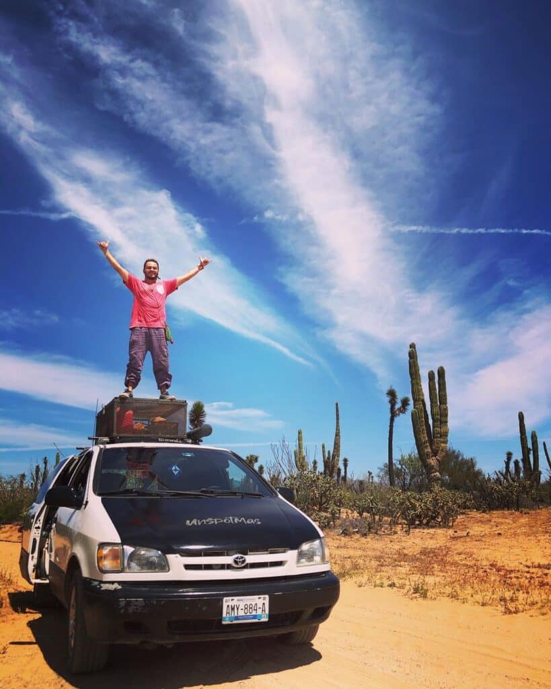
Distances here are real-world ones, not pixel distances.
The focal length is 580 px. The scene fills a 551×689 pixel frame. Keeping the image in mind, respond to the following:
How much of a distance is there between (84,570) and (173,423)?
3.90 m

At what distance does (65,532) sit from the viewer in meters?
4.82

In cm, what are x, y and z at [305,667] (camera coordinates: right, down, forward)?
(23, 248, 444)

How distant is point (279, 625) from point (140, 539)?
1.19 metres

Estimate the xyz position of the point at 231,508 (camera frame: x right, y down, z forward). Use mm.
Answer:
(-348, 1302, 4586)

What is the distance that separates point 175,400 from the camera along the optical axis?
316 inches

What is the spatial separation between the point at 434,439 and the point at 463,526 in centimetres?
675

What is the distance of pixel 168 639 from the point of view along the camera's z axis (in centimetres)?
381

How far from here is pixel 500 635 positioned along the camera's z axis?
18.3 ft

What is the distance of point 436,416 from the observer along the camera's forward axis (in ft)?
74.0

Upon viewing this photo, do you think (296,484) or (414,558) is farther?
(296,484)

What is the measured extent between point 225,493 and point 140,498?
2.59 ft

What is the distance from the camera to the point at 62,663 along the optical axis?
452 centimetres

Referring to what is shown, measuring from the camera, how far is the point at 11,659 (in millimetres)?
4660

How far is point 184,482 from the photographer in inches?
205

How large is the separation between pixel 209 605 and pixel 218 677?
2.41 ft

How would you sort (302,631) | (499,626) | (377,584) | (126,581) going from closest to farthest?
(126,581) < (302,631) < (499,626) < (377,584)

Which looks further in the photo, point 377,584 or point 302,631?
point 377,584

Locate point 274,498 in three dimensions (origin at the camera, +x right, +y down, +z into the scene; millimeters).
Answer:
(-6, 1402, 5262)

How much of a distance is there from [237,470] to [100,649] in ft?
6.74

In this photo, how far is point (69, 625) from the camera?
4.41m

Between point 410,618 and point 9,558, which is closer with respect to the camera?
point 410,618

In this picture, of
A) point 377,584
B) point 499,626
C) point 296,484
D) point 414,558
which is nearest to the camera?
point 499,626
